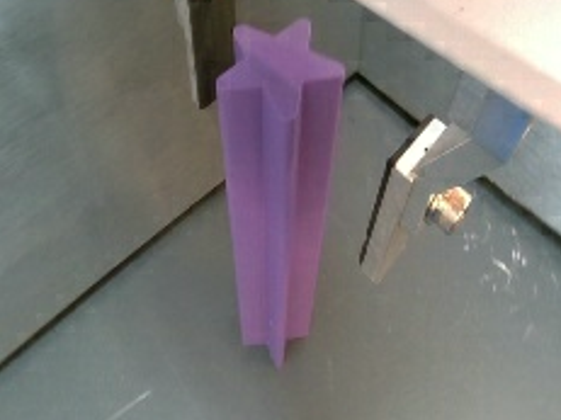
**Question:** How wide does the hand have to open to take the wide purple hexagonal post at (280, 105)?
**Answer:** 4.2 centimeters

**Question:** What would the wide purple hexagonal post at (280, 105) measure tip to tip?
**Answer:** 14.6 centimeters

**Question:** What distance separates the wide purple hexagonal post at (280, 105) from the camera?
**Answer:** 12.1 centimeters

